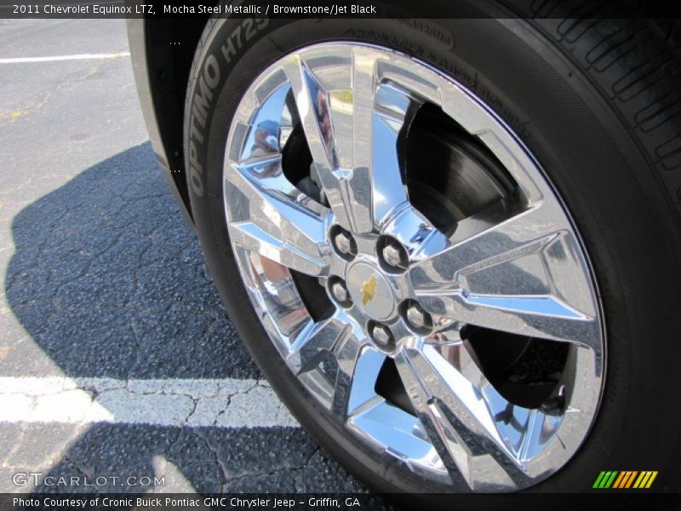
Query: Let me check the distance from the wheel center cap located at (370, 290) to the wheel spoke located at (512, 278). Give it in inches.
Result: 6.8
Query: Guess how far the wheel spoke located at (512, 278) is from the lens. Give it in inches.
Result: 35.4
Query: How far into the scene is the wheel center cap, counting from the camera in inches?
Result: 40.0
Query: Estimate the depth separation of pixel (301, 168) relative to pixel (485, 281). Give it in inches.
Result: 7.4
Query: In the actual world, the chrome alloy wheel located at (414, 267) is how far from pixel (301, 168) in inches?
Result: 8.4
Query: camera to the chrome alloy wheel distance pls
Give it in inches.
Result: 38.1
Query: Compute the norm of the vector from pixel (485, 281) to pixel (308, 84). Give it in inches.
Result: 10.4
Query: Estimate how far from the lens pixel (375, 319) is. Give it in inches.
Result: 40.7
